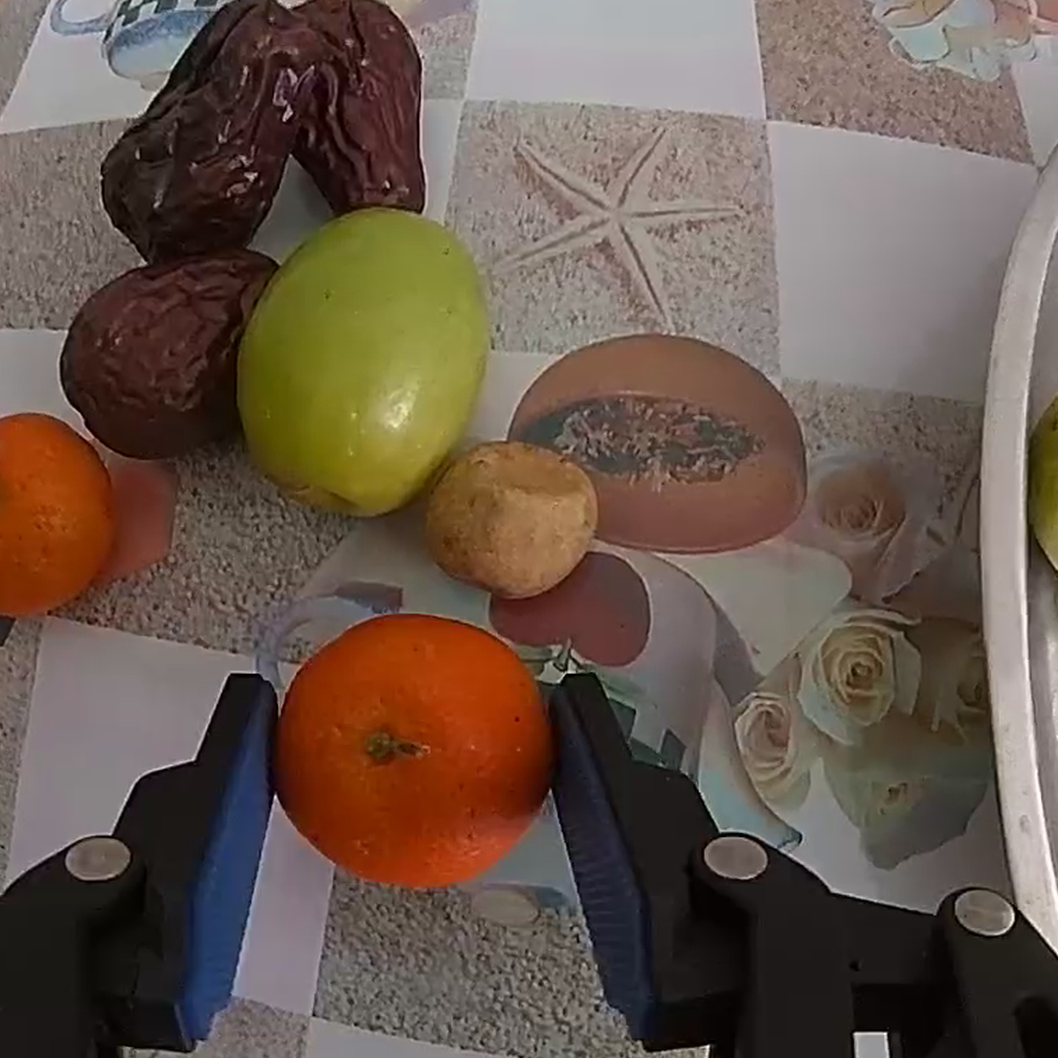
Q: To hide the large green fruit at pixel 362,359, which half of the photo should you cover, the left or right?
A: left
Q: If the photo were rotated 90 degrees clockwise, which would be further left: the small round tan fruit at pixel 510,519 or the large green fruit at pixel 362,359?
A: the small round tan fruit
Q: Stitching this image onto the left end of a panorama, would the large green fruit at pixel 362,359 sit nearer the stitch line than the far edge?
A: no
